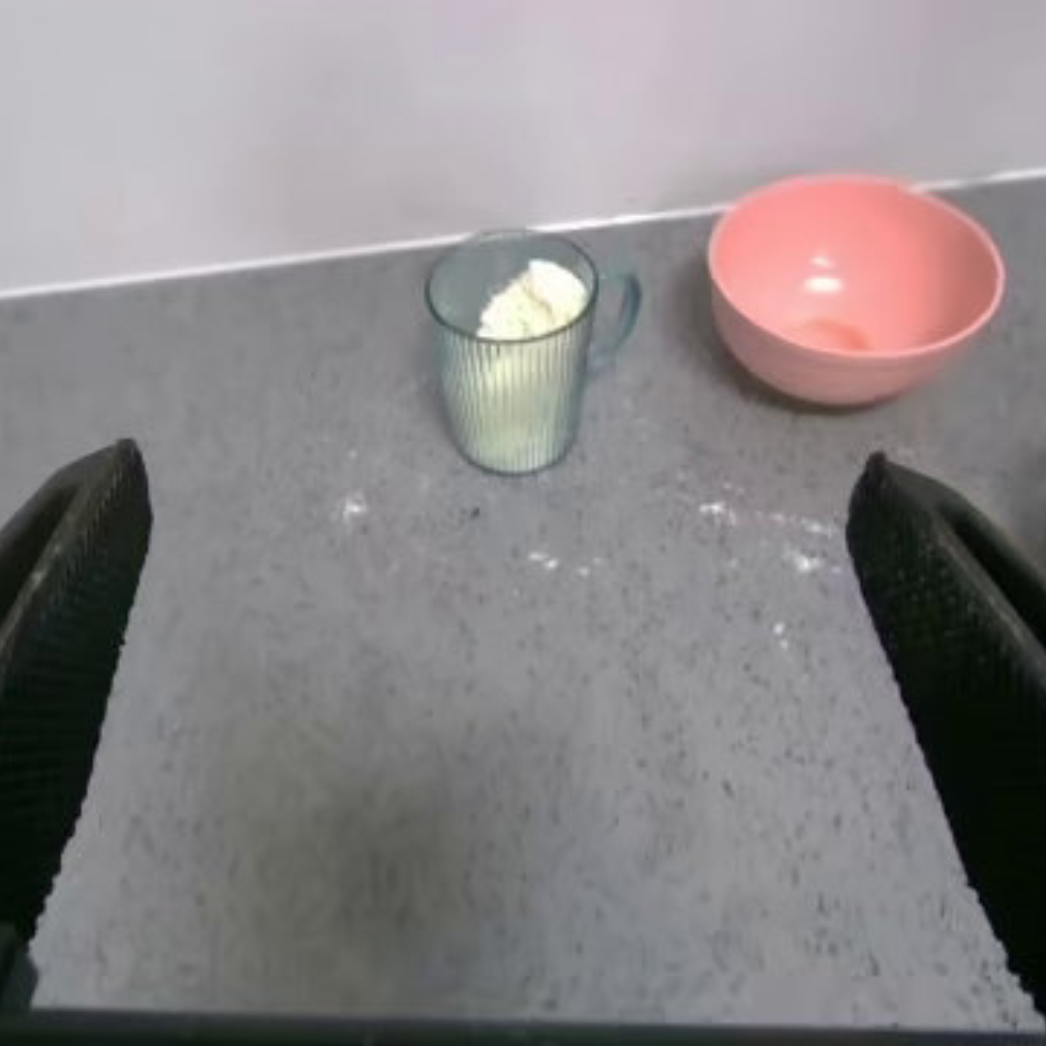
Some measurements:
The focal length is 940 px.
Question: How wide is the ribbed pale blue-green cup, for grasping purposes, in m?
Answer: 0.089

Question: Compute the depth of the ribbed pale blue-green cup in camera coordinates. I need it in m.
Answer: 0.456

